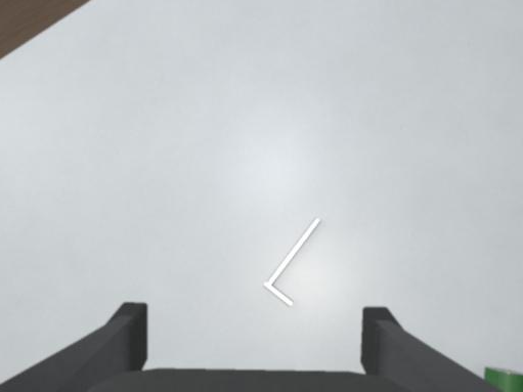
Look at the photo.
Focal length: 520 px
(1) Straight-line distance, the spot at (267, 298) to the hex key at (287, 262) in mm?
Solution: 30 mm
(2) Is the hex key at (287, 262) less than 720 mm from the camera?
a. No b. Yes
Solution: b
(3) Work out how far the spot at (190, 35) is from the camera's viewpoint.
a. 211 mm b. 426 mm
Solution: b
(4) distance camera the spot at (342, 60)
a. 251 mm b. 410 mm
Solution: b
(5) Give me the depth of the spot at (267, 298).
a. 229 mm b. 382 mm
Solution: b
